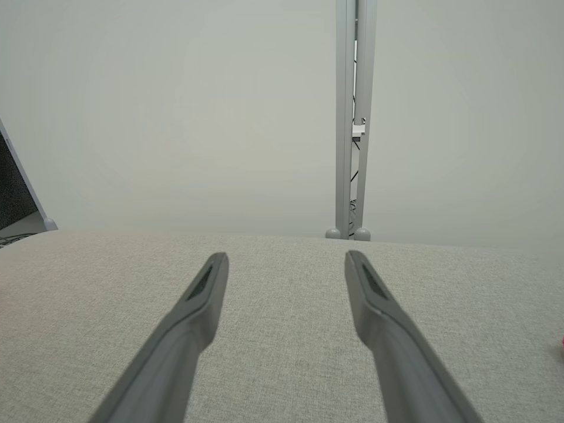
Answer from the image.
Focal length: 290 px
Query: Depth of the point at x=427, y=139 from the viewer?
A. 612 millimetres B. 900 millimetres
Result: A.
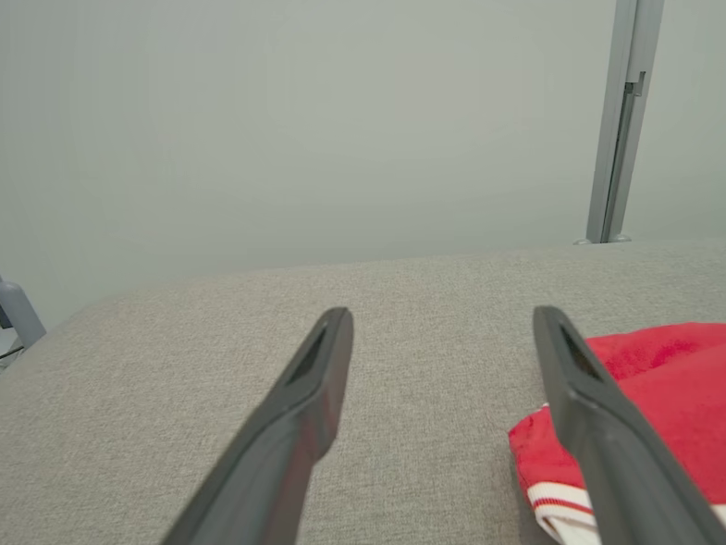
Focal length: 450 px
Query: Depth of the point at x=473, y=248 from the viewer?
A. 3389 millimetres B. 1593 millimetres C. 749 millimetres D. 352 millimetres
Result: C.
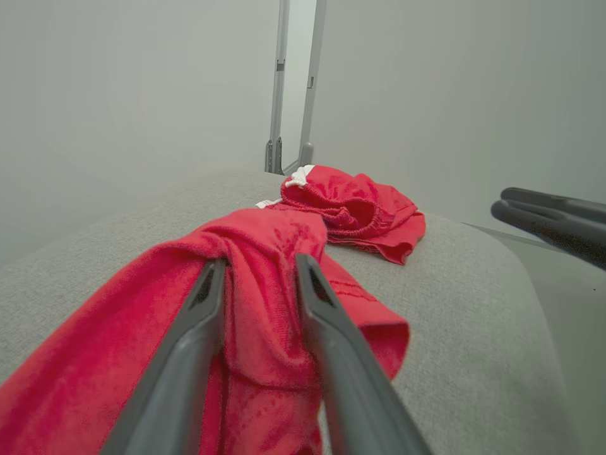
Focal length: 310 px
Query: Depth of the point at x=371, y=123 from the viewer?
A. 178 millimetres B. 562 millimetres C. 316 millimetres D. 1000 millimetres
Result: D.
